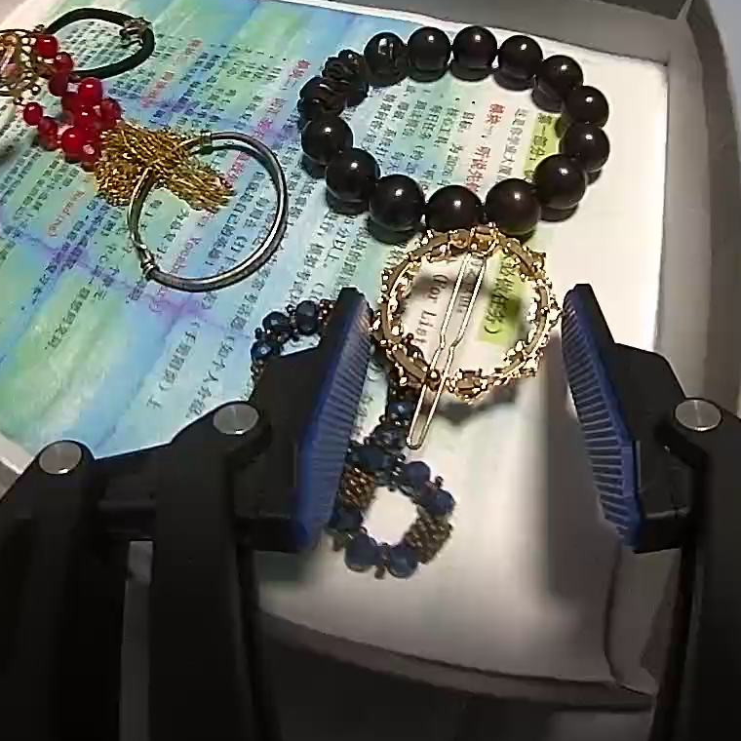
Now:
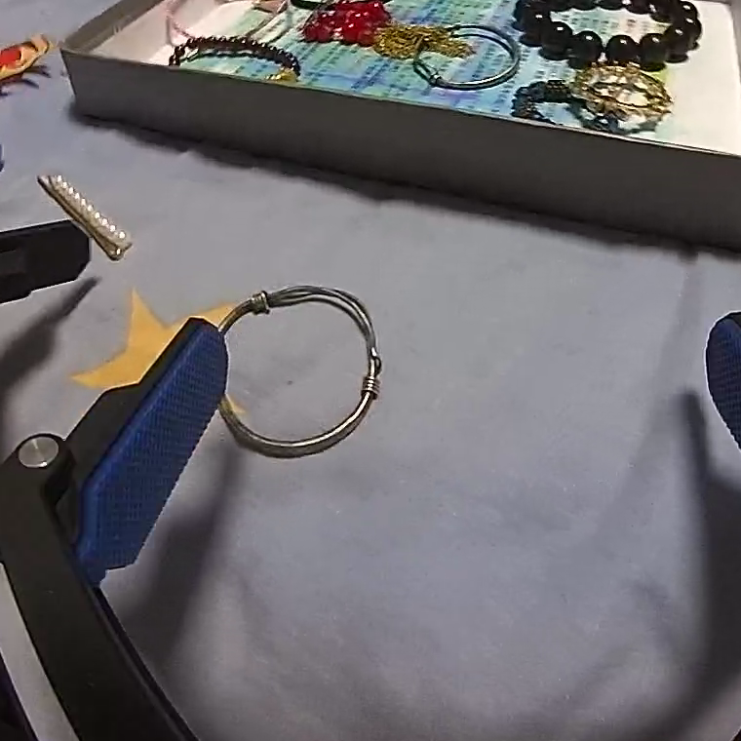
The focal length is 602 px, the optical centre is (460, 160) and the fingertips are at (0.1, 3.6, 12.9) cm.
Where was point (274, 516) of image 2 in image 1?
out of view
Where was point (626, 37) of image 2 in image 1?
[465, 188]
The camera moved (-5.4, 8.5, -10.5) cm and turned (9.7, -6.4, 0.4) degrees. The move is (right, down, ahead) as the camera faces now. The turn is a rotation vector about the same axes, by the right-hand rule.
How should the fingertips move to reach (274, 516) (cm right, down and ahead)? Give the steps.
In image 1: out of view, so can't triangulate
Estimated depth ~ 11.2 cm
Right of the camera ~ -4.1 cm
Down from the camera ~ 7.9 cm
From the fingertips = (right, down, depth) - fingertips = (-4.1, 7.9, 11.2) - (0.1, 3.6, 12.9) = (-4.2, 4.3, -1.7) cm
Is that point where the fingertips would close? no
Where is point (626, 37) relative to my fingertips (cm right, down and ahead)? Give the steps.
In image 1: (465, 188)
Lens distortion: small
Without the rotation = (465, 188) rotated by (-9.7, 6.4, -0.4) degrees = (534, 292)
Parallax in y = 292 - 37 = 255 px
Pixels from centre = 292 - 160 = 132 px
Depth = (focal length * move down - pixels from centre * move ahead) / parallax = (602 * 8.5 - 132 * (-10.5)) / 255 = (5117 - (-1386)) / 255 = 6503 / 255 = 25.5 cm
Right of the camera ~ 7.3 cm
Down from the camera ~ -5.4 cm
From the fingertips = (right, down, depth) - fingertips = (7.3, -5.4, 25.5) - (0.1, 3.6, 12.9) = (7.2, -9.0, 12.6) cm
Is that point where the fingertips would close? no
